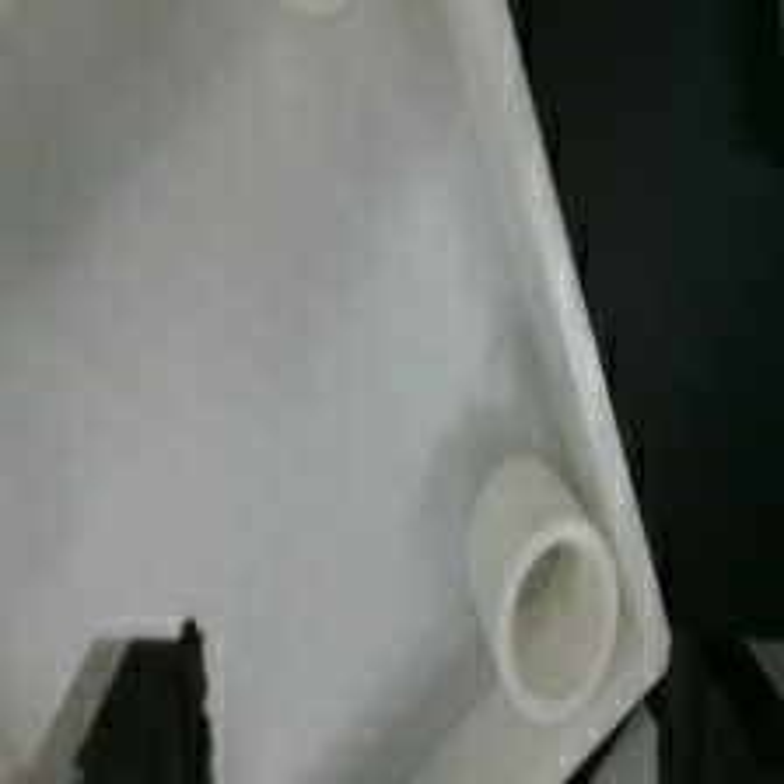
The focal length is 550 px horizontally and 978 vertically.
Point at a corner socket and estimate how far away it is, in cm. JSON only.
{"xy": [554, 603], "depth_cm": 16.7}
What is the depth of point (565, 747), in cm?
16.2
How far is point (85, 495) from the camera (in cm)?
14.0
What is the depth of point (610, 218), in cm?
15.6
